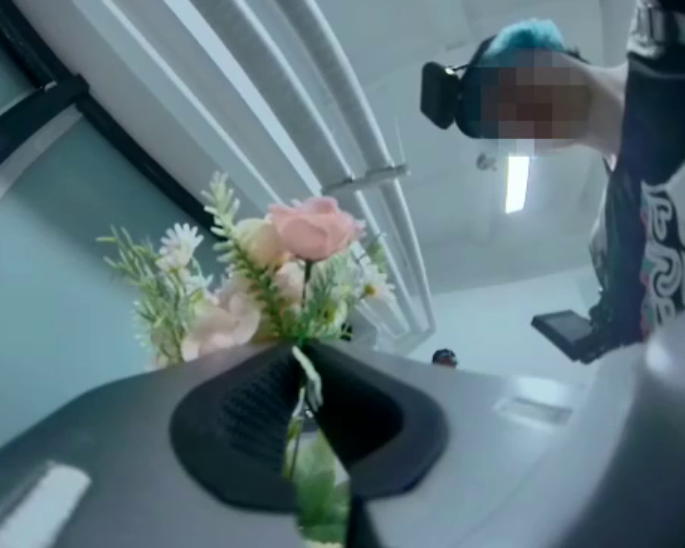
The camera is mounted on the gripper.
Please tell me whether the point at (221,35) or the point at (384,187) is farther from the camera. Use a full sentence.
Seen from the camera, of the point at (221,35) and the point at (384,187) the further one is the point at (384,187).
Find the real distance, not the image one, between the point at (384,187) and the point at (269,181). Measure in centimeters. Use a full sentence.
Measured point to point, the point at (384,187) and the point at (269,181) are 58.7 centimeters apart.
How much farther from the camera is the point at (502,227) than the point at (499,153)? Measure in centimeters. Use a full sentence.
Behind the point at (499,153), at a greater camera distance, sits the point at (502,227), by 85.1 centimeters.
